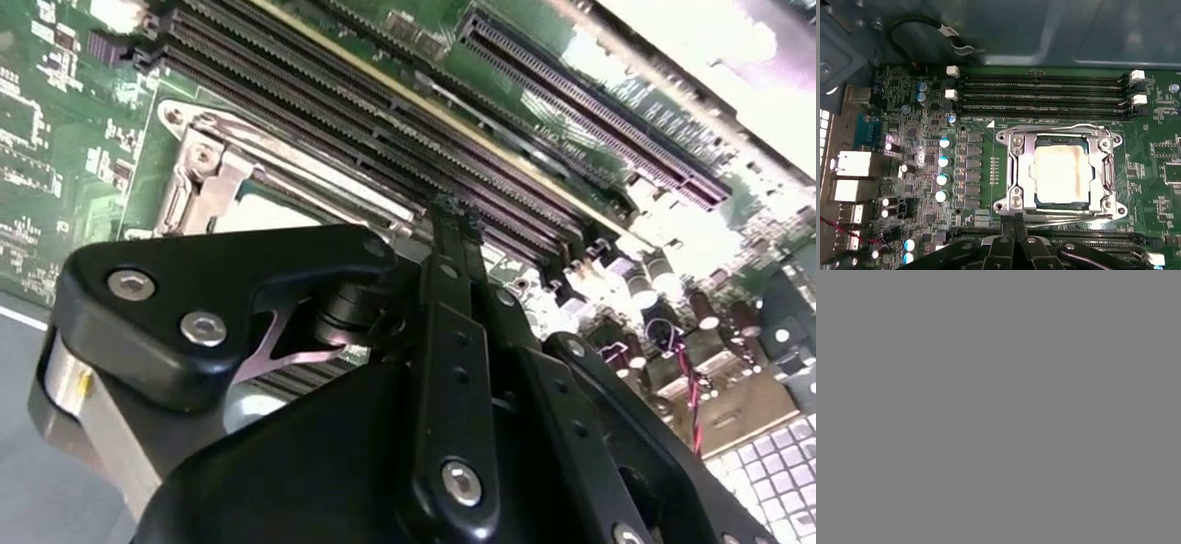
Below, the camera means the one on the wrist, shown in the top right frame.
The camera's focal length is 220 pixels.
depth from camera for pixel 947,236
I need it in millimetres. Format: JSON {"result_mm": 154}
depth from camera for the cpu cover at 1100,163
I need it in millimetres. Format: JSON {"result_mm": 173}
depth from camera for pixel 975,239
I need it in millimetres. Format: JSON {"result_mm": 165}
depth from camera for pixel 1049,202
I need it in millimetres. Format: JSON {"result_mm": 166}
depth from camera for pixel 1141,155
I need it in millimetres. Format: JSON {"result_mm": 180}
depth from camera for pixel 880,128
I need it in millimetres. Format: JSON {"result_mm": 186}
